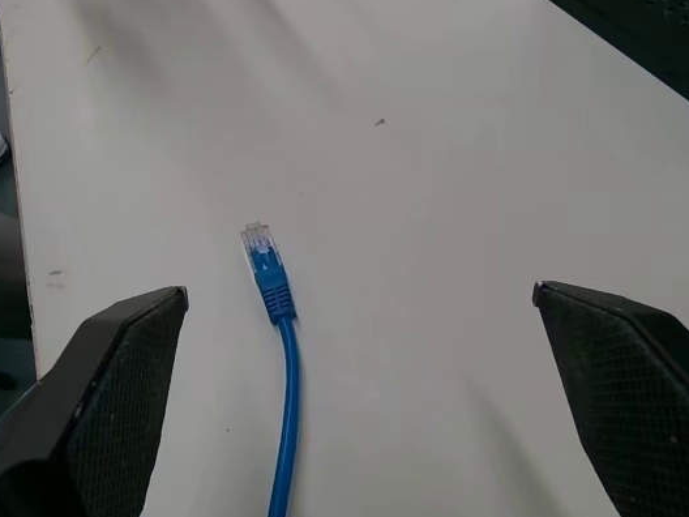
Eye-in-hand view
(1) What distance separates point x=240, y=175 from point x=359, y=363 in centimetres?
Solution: My estimate is 9.9 cm.
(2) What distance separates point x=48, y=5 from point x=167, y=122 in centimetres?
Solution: My estimate is 12.3 cm.
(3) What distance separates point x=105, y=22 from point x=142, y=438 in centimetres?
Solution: My estimate is 27.4 cm.
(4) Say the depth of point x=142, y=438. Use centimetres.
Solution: Close to 7.7 cm.
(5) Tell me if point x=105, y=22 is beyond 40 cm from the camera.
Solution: No
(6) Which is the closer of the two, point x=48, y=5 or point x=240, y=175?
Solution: The nearer one is point x=240, y=175.
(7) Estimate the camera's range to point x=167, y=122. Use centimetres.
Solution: That's 23.9 cm.
